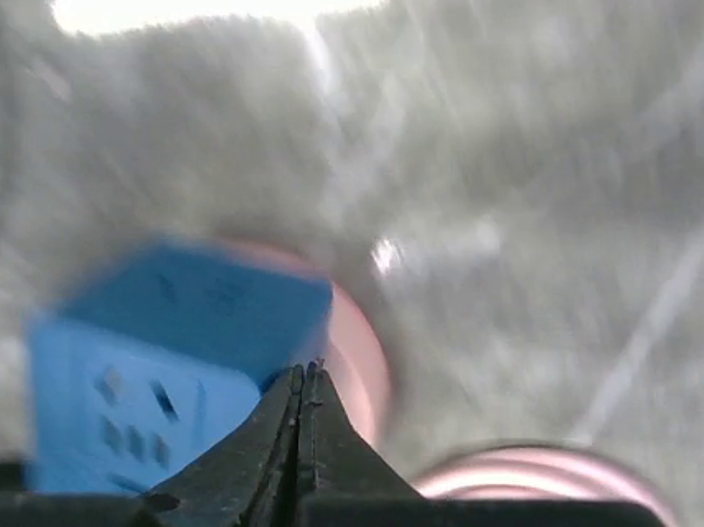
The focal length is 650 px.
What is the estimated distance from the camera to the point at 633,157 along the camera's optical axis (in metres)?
0.188

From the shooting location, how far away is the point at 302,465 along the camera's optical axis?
0.089 m

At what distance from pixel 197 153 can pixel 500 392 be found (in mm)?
131

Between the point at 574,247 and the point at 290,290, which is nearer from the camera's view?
the point at 290,290

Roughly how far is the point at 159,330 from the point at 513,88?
118 millimetres

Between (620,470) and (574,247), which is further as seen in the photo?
(620,470)

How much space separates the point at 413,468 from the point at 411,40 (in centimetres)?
15.1

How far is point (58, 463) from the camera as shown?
0.156 metres

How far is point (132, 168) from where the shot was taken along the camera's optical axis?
0.726ft

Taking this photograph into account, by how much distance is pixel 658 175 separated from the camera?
0.188 meters

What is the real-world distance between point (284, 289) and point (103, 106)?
96mm

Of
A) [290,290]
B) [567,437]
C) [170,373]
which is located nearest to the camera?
[170,373]

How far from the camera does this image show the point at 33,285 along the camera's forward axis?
0.248m

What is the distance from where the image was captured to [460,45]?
0.187 m

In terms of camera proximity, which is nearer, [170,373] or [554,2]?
[170,373]

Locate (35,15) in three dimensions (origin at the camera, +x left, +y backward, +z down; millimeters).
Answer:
(102, -209, -80)

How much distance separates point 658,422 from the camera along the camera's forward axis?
21.5cm

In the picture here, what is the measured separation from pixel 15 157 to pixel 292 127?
0.105 meters

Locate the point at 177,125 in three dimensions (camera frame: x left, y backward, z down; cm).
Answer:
(5.7, -21.3, -4.5)

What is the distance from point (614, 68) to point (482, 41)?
36 mm

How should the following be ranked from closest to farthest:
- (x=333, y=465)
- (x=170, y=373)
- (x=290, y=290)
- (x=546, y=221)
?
(x=333, y=465) → (x=170, y=373) → (x=290, y=290) → (x=546, y=221)

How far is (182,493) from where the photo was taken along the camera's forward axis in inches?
3.02

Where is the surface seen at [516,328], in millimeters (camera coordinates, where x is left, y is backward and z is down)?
(-54, -214, 22)
